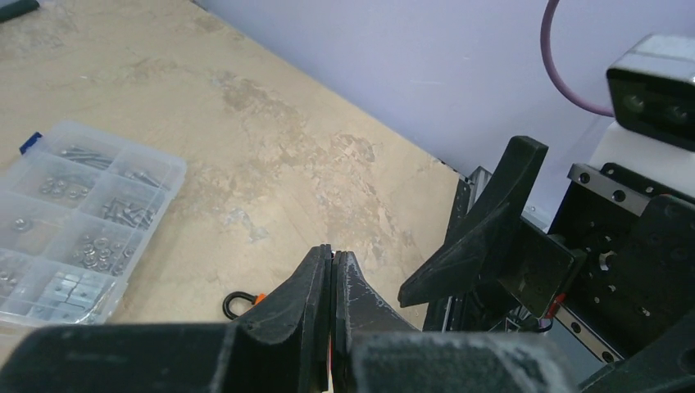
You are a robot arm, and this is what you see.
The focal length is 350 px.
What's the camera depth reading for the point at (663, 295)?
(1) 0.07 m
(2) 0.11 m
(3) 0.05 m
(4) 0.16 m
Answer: (4)
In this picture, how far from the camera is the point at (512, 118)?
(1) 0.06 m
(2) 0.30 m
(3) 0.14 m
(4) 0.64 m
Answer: (4)
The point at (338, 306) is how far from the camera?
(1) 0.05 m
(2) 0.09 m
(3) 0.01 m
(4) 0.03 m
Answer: (2)
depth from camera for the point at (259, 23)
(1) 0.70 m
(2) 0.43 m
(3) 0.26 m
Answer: (1)
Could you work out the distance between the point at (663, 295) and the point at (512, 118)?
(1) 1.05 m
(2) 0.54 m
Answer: (2)
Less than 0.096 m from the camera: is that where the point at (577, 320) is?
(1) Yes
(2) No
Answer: (2)
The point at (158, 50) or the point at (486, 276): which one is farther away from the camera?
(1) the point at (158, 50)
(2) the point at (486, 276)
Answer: (1)
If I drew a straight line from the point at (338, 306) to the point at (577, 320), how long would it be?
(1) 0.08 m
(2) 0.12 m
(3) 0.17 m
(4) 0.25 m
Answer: (3)
